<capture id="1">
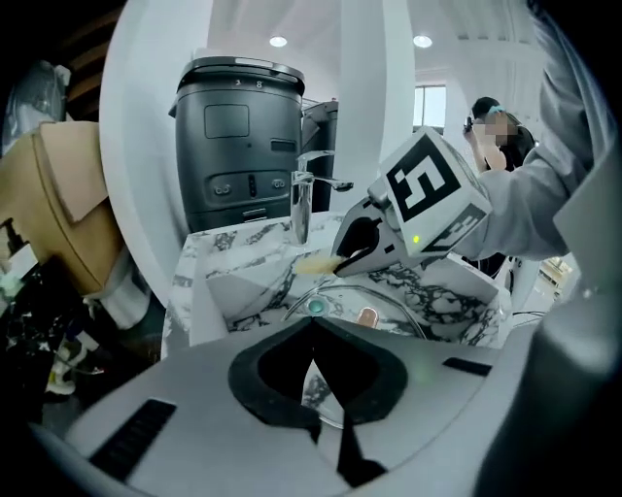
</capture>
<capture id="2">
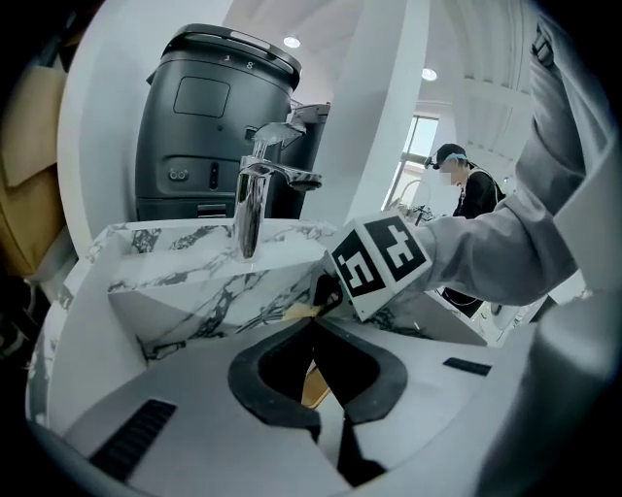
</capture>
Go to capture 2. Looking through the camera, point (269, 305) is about 10.4 inches away.
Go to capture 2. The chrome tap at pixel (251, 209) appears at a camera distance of 7.3 inches.
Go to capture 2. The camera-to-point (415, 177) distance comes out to 163.2 inches.
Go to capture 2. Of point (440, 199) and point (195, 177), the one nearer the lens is point (195, 177).
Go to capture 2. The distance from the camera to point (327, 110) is 24.8 inches.
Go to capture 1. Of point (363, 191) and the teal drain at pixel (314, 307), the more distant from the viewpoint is point (363, 191).
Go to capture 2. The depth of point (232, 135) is 15.2 inches.
